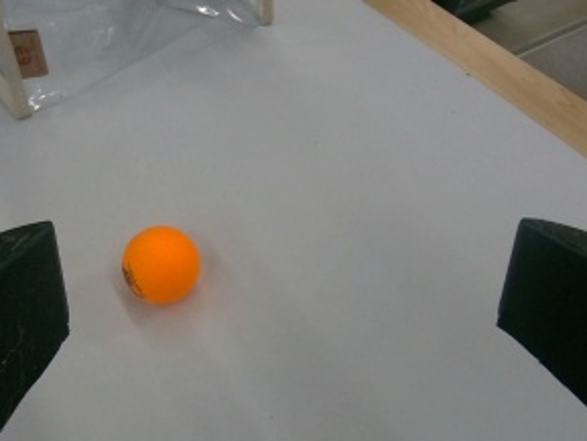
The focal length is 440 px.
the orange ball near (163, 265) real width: 1.5 inches
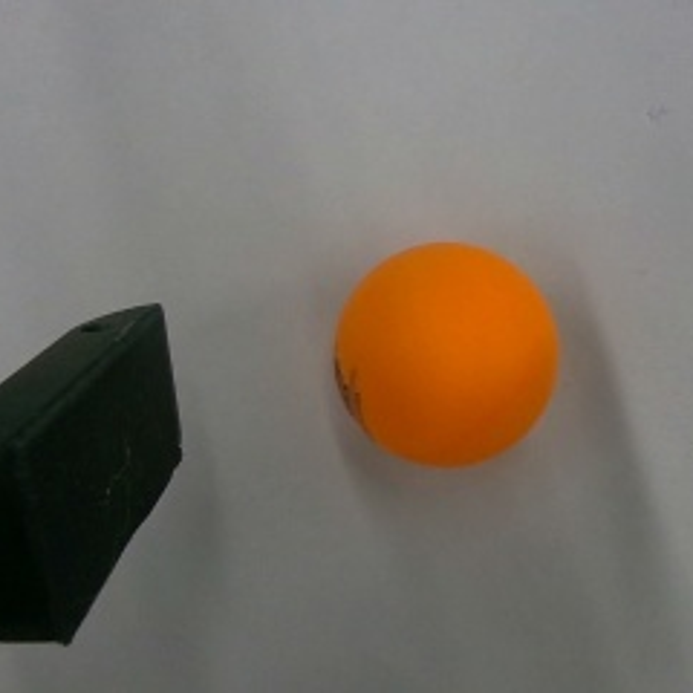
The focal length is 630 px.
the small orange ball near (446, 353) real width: 1.5 inches
